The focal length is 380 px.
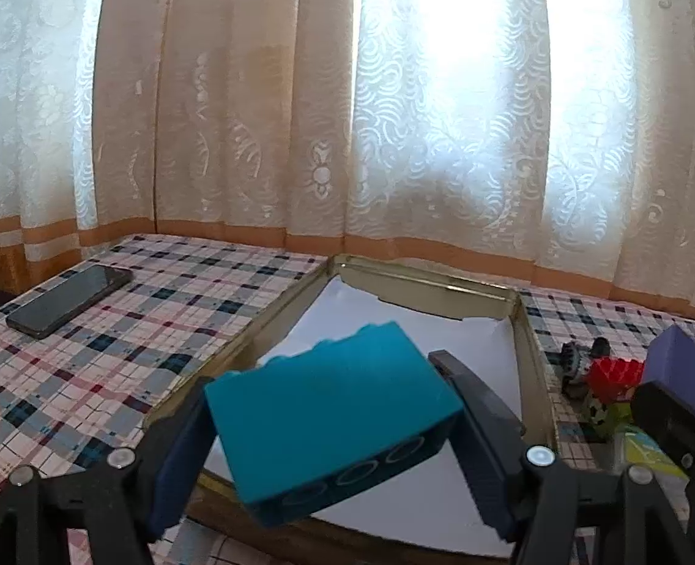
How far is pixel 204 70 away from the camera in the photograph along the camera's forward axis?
442 millimetres

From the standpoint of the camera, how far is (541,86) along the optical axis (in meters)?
0.38

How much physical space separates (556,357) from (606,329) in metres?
0.14

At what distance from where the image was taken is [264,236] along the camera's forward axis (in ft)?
1.77

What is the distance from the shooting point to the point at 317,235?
521 millimetres

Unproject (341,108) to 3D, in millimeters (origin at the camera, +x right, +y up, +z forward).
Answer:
(-6, 218, 434)

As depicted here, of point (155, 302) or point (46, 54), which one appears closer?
point (155, 302)

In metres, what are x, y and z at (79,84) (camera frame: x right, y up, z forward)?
(-0.422, 0.320, 0.420)

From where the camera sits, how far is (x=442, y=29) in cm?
39.8

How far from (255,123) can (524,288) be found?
1.435ft

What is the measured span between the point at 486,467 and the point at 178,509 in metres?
0.07

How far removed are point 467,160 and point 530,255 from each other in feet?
0.53

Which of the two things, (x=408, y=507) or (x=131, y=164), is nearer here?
(x=408, y=507)

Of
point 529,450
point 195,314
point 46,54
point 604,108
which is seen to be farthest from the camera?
point 46,54

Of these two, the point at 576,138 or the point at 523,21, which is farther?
the point at 576,138

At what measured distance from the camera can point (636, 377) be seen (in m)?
0.21

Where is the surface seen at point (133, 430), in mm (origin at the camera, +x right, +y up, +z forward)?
(-135, -94, 196)

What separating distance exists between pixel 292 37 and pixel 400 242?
0.32m

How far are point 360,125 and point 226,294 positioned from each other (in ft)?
0.85

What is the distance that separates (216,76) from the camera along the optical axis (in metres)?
0.45

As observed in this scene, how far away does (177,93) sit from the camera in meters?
0.46

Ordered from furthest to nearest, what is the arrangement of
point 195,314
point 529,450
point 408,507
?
point 195,314 → point 408,507 → point 529,450

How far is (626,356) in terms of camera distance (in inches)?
13.18
